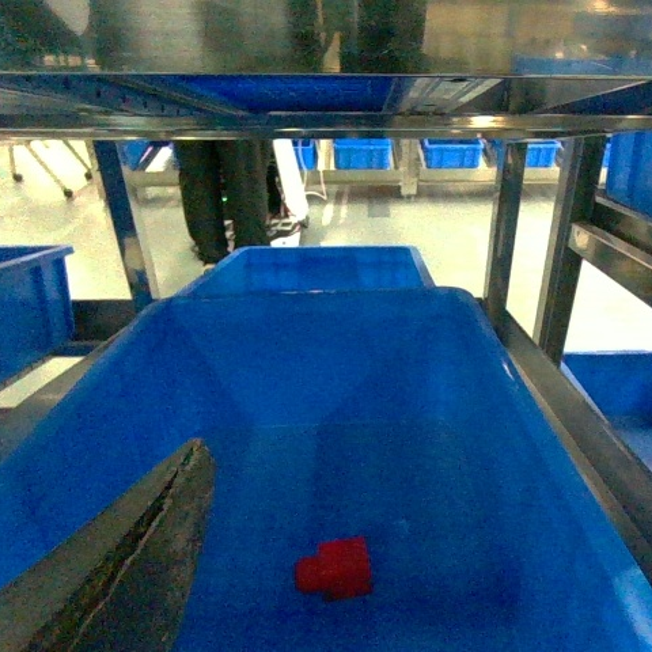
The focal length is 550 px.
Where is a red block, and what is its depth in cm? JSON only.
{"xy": [333, 568], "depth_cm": 41.1}
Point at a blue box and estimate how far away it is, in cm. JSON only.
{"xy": [542, 448], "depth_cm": 32.3}
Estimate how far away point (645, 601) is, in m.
0.22
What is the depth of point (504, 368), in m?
0.42
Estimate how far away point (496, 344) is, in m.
0.47
